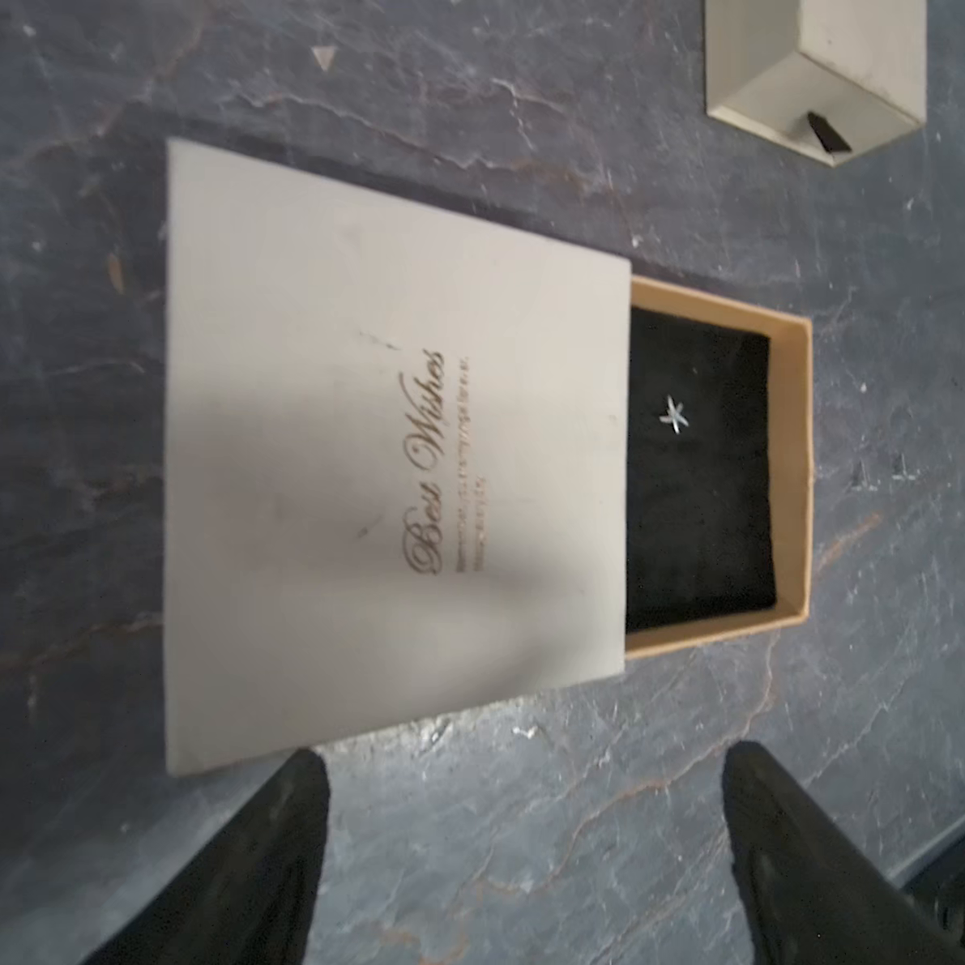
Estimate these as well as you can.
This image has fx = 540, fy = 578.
Taken left-right from the claw, the tan drawer seen at (796,471) is located 97 millimetres right.
For the fingertips to be even with the tan drawer seen at (796,471), the arm must advance 110 millimetres.
